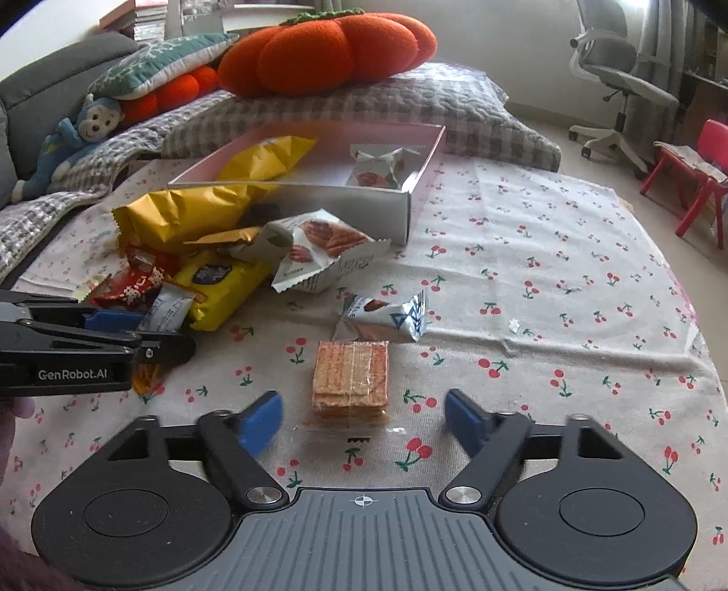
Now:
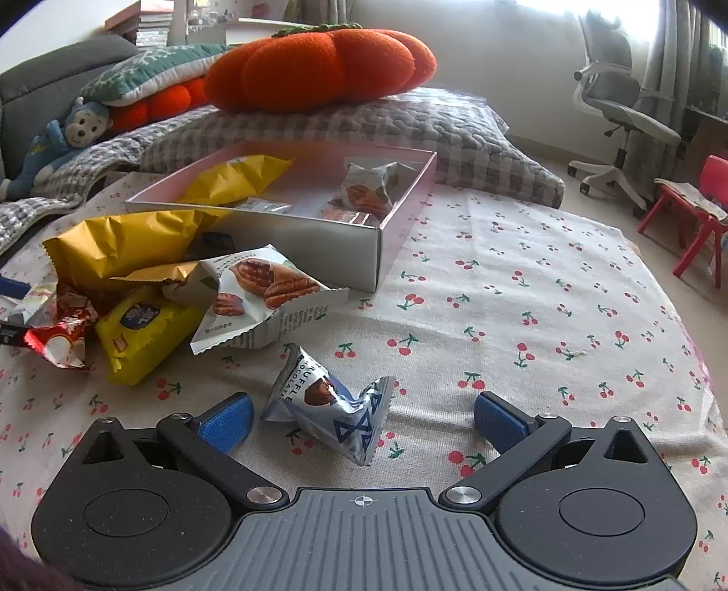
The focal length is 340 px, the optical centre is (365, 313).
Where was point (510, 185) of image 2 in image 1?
[512, 152]
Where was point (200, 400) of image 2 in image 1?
[272, 339]
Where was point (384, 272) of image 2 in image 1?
[412, 229]
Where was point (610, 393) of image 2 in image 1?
[603, 320]
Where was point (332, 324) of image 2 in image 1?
[375, 271]
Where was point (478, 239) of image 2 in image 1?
[487, 200]
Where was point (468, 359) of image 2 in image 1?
[485, 292]
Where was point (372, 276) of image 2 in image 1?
[404, 231]
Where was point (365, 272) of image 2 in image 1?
[399, 228]
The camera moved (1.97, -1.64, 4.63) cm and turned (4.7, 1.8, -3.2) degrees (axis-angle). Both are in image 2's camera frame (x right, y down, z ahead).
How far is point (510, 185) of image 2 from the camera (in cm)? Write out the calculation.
Match in image 1: (512, 152)
Lens distortion: too large to triangulate
Depth ~ 35.7 cm
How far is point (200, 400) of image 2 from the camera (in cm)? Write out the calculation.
Match in image 1: (272, 339)
Lens distortion: too large to triangulate
Depth ~ 15.3 cm
